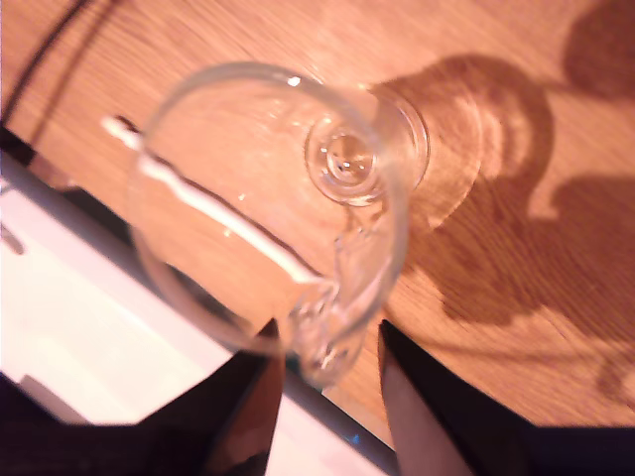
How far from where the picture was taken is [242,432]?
0.290ft

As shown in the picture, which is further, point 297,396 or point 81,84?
point 297,396

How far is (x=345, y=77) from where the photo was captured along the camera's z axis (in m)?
0.187

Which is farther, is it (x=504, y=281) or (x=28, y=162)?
(x=28, y=162)

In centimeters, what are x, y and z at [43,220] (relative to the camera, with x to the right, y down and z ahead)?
(-16.4, -1.0, 26.5)

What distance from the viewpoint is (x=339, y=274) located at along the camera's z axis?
0.218 metres

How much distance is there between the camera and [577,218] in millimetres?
180

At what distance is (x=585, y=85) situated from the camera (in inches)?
6.48

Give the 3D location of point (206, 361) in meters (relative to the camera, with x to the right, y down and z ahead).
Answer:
(-0.068, 0.073, 0.265)

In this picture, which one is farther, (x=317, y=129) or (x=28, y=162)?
(x=28, y=162)

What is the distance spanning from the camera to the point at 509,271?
0.638 ft

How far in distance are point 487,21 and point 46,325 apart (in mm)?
295

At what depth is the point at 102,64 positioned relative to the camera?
0.219 m

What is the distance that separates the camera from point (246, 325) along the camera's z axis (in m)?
0.248

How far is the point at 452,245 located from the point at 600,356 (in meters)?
0.078

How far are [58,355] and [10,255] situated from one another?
0.070 meters

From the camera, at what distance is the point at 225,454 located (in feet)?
0.262

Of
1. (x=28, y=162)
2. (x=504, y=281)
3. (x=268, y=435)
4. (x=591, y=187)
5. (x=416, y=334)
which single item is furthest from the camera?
(x=28, y=162)

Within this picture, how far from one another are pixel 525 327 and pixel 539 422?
5.0 cm

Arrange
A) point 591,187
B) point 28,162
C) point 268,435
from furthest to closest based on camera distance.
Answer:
point 28,162 > point 591,187 > point 268,435

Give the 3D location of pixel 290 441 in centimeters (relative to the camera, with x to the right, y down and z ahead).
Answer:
(-1.9, 11.9, 26.5)

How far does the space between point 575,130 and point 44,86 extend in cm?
24.9

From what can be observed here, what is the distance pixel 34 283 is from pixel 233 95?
7.05 inches
